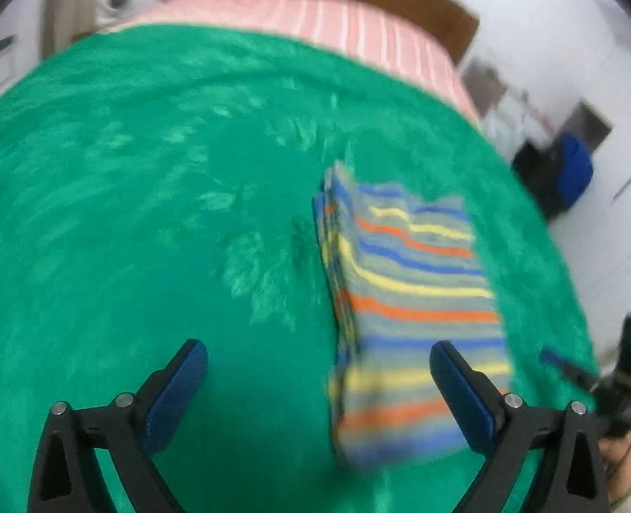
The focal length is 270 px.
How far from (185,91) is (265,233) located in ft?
0.849

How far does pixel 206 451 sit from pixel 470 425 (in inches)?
5.18

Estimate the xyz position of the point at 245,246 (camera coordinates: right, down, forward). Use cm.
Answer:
(-5.1, -0.7, 19.1)

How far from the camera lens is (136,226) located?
168 millimetres

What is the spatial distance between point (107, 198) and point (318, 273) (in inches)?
7.33

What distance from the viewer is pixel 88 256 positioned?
14.2 centimetres

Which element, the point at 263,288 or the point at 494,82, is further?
the point at 494,82

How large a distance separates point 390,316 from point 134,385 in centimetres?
18.0

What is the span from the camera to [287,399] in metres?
0.144

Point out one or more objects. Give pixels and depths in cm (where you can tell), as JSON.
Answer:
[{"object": "small striped garment", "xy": [411, 300], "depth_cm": 21.3}, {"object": "pink striped sheet", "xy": [320, 24]}, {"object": "green blanket", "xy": [145, 195], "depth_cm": 18.4}]

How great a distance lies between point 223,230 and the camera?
0.192 m

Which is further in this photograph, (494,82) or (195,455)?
(494,82)

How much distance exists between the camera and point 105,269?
0.143 m

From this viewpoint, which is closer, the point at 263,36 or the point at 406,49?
the point at 263,36

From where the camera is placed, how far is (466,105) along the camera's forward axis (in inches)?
38.28

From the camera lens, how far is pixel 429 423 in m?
0.153

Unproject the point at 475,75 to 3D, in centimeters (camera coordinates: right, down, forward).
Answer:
(104.7, -120.1, 124.0)

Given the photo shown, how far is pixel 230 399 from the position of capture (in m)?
0.133
